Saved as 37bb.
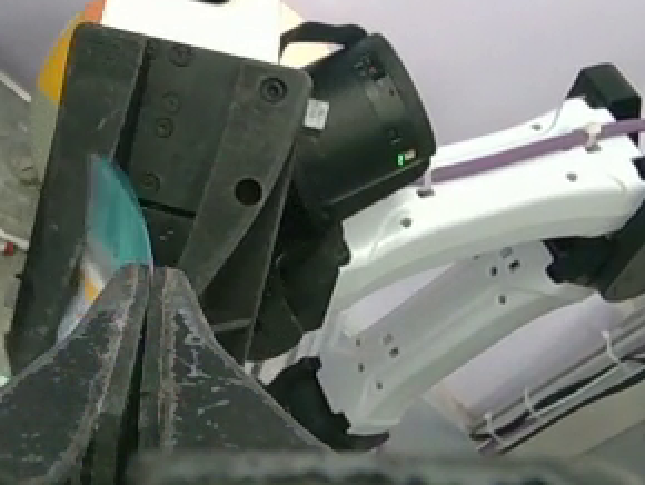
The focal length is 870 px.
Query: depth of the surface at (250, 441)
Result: ~77 mm
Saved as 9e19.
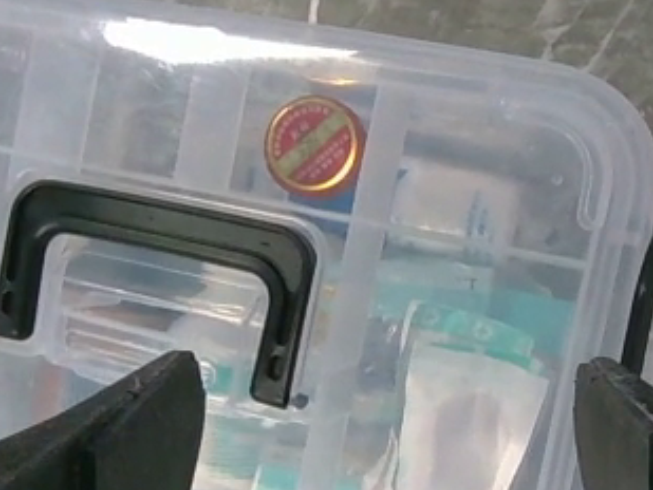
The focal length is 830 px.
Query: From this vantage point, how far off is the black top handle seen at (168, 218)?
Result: ~198 mm
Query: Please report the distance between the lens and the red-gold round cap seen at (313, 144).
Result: ~189 mm
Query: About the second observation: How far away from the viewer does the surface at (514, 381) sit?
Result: ~180 mm
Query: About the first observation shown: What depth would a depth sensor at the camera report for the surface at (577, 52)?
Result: ~794 mm
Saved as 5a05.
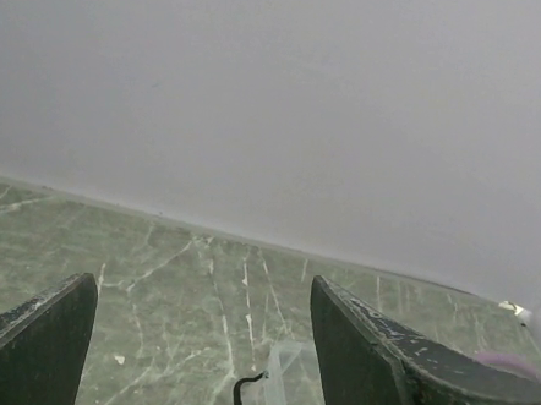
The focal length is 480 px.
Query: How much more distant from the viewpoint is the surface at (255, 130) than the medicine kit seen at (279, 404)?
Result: ~263 mm
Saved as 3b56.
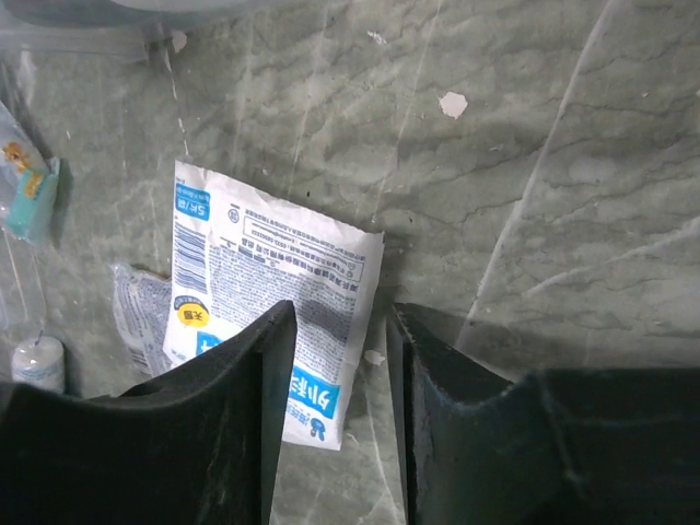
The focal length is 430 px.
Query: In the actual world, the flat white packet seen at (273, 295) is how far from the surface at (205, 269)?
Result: ~33 mm
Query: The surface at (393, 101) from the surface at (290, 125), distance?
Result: ~40 mm
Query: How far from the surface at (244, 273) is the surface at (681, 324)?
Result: ~134 mm
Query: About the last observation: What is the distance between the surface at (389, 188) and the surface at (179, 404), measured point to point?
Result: ~97 mm
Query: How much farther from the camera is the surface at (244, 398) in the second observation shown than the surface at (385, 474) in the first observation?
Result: 154 mm
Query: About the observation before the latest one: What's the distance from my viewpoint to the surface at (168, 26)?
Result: ~619 mm
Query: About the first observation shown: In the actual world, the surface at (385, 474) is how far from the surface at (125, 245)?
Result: ~198 mm
